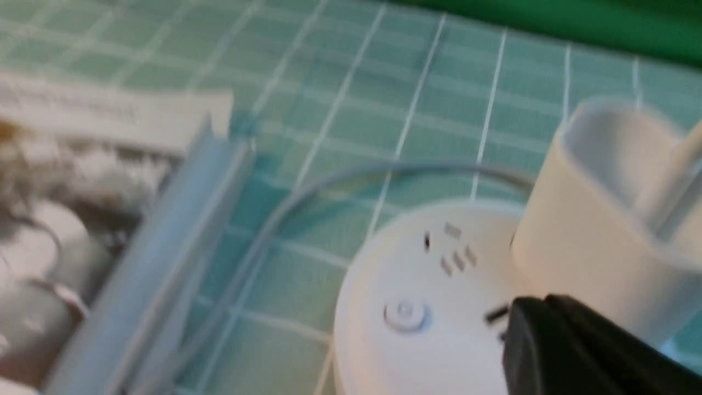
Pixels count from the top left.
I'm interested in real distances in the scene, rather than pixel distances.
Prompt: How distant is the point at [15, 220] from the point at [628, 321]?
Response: 23.8 cm

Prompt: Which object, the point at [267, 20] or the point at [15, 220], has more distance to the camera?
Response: the point at [267, 20]

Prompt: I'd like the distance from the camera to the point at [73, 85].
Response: 32.7 cm

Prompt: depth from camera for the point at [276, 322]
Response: 22.6 cm

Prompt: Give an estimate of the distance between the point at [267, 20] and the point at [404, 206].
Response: 20.8 cm

